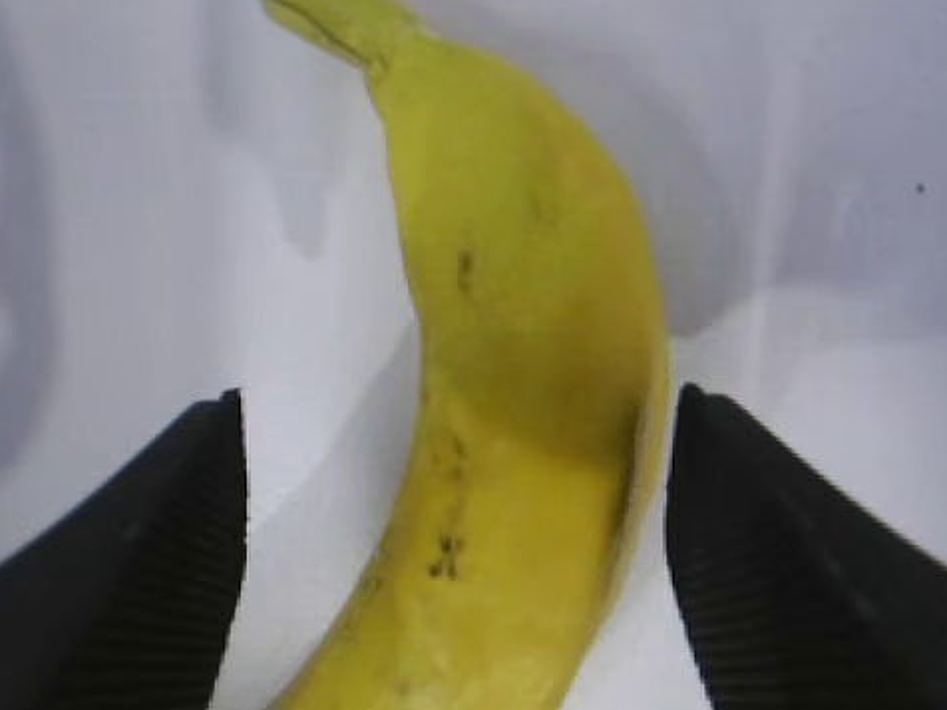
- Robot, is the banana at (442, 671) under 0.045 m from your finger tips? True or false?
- True
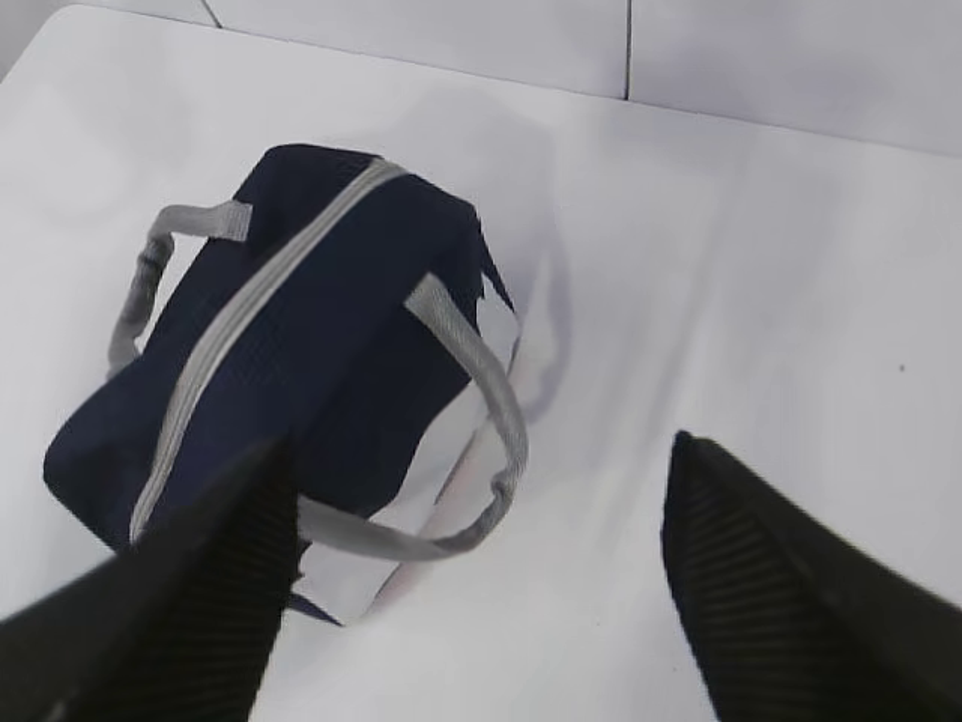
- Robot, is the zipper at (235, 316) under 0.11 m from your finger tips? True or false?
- False
